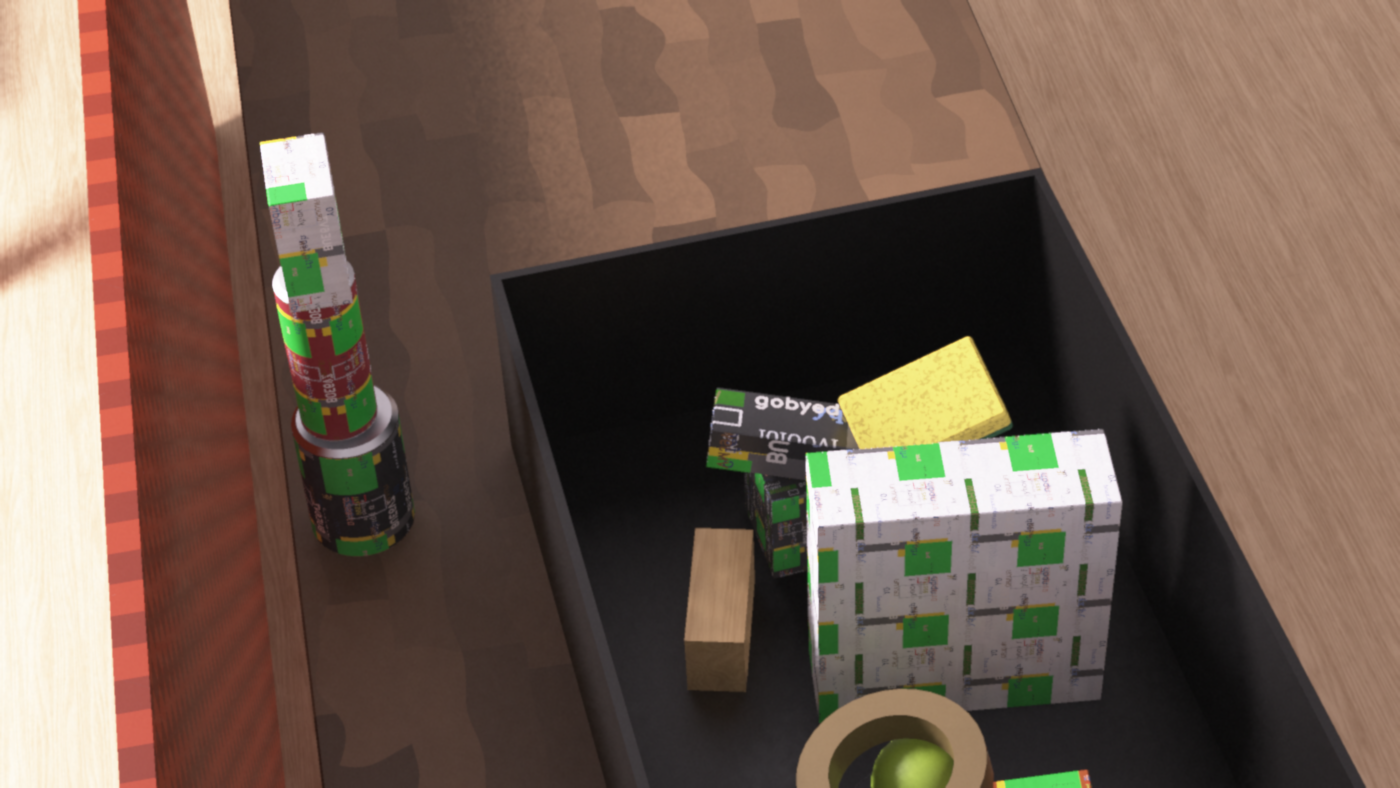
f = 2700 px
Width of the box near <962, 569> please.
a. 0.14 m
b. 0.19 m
b
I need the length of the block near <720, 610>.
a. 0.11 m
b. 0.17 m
a
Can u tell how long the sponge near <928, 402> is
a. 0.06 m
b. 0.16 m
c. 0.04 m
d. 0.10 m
d
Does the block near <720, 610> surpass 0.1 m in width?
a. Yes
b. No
b
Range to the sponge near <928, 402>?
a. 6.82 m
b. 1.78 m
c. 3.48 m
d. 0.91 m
b
